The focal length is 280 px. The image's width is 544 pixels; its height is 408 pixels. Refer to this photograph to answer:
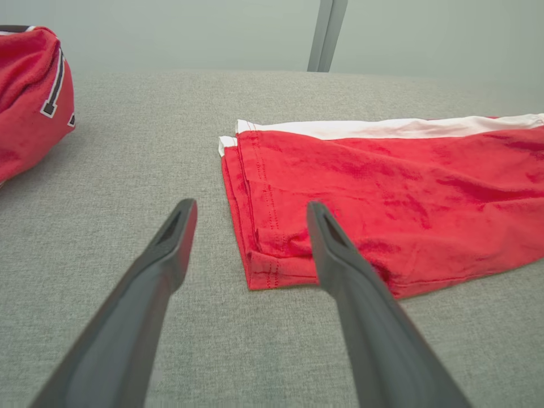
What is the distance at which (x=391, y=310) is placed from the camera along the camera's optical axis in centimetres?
7.0

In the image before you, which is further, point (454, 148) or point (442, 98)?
point (442, 98)

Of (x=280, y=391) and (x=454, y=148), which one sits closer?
(x=280, y=391)

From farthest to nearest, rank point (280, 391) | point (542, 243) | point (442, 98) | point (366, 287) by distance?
1. point (442, 98)
2. point (542, 243)
3. point (280, 391)
4. point (366, 287)

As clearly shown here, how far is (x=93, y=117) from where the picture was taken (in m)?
0.261

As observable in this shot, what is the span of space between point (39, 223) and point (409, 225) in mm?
278

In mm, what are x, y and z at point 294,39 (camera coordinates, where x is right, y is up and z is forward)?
(52, 382, 636)

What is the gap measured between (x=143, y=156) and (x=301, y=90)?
22.4 cm

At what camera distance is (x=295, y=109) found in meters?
0.323

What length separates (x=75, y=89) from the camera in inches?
11.37

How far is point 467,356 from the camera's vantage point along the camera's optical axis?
0.180 m

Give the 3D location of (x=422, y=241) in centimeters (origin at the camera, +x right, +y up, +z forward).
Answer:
(11.0, -2.7, 21.4)

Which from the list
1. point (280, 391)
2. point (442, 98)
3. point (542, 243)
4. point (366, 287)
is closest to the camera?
point (366, 287)

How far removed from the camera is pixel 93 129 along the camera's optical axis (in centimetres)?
24.9

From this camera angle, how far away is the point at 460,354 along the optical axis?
18.0 centimetres

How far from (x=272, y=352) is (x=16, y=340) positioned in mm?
144

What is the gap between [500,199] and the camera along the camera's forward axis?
0.860 feet

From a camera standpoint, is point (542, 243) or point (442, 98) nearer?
point (542, 243)

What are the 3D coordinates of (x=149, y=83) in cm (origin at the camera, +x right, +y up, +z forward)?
(-14.8, 14.7, 31.7)

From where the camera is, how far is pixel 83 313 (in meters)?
0.152

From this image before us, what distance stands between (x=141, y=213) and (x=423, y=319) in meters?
0.205

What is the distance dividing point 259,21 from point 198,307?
62.1 cm

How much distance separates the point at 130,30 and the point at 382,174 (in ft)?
1.833
